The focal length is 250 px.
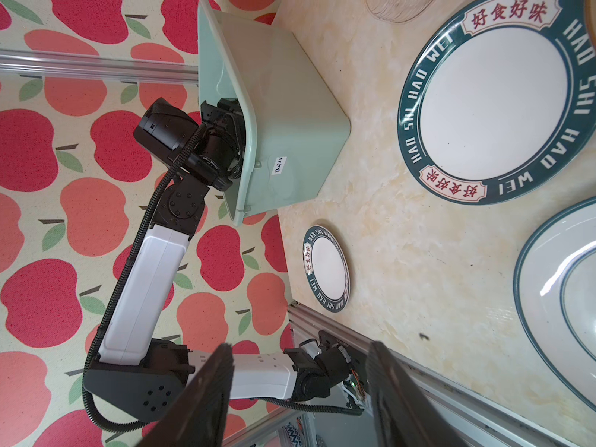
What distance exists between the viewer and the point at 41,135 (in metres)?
0.60

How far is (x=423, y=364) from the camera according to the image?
14.92 inches

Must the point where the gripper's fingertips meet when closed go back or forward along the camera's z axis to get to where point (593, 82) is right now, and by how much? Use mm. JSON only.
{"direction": "forward", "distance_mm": 79}

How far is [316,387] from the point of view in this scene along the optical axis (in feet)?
1.57

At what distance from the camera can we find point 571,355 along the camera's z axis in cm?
22.1

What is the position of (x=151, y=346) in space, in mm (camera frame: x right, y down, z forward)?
(-224, 176, 390)

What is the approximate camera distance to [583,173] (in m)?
0.20

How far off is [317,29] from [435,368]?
0.57 metres

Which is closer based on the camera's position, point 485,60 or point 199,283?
point 485,60

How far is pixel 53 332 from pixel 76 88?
0.57 meters

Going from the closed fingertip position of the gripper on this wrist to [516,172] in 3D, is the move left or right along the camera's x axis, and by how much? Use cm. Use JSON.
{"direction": "right", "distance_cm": 20.5}

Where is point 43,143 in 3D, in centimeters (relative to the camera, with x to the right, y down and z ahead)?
(-62.0, -18.3, 60.0)

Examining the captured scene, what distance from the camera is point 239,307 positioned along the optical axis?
0.79m

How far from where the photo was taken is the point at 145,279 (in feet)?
1.09

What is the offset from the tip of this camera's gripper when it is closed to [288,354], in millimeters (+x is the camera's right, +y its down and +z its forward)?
(-18, 196, 409)

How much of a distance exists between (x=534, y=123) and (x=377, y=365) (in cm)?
25.7

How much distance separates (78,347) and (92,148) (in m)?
0.46

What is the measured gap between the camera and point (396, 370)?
7.5cm

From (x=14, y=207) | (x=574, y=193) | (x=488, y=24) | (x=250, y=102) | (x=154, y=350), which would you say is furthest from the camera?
(x=14, y=207)

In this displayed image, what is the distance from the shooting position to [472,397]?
1.053 feet

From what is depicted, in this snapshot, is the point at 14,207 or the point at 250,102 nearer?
the point at 250,102

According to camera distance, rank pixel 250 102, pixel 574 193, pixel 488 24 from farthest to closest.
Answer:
pixel 250 102, pixel 488 24, pixel 574 193

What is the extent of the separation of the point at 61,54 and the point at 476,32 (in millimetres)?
871

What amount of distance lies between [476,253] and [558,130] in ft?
0.43

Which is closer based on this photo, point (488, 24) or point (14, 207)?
point (488, 24)

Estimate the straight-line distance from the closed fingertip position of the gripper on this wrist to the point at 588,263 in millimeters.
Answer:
260

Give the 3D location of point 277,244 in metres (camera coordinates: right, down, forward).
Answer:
(-0.069, 0.065, 0.856)
